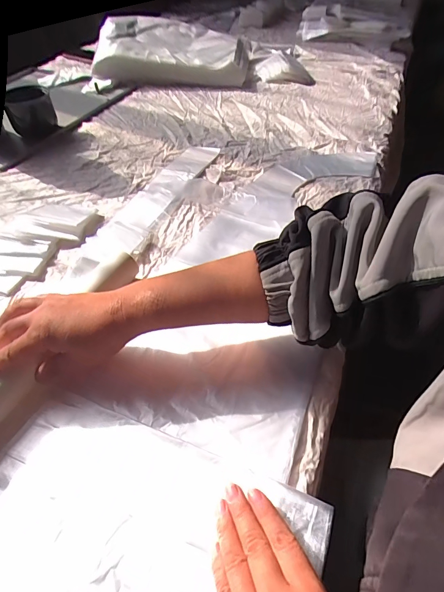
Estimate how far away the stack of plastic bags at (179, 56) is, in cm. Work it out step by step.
Edge pixels: (95, 51), (248, 56)
Physical size ≈ 40.0 cm
Size in the image = √((248 - 95)² + (56 - 51)²) = 153 px
Focal length ≈ 350 px
Depth = focal length × physical size / size in the image = 350 × 40.0 / 153 = 91.5 cm
